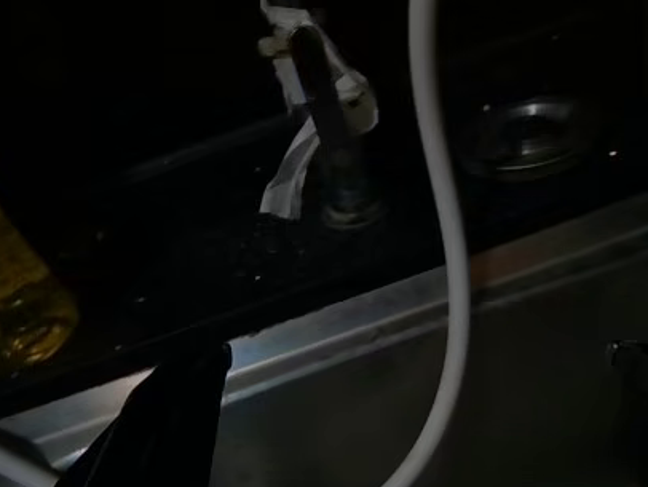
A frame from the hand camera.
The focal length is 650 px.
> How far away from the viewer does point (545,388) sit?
Estimated at 0.347 meters.
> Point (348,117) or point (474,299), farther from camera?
Point (474,299) is further.
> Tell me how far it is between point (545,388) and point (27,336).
0.286 meters or so.
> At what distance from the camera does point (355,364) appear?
0.336 meters or so.
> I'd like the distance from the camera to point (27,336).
Its depth is about 0.362 meters.
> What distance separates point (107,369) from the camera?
I'd say 0.348 meters.
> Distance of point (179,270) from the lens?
0.382 meters or so.
